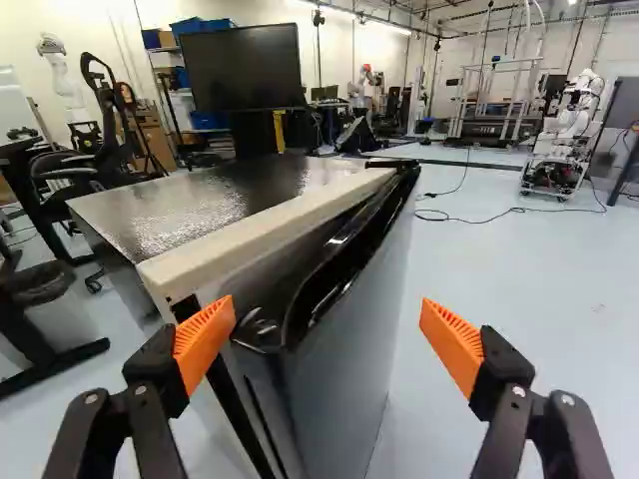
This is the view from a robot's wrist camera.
Depth estimate for point [441, 162], please.
4.22 m.
Find the depth of point [469, 162].
4.06 m.
distance point [229, 64] and point [99, 381]
3.93 m.
farther from camera: point [584, 246] or point [105, 181]?
Point [584, 246].
Could you tell me how far apart point [584, 246] and point [521, 315] really are?
1.11 m.
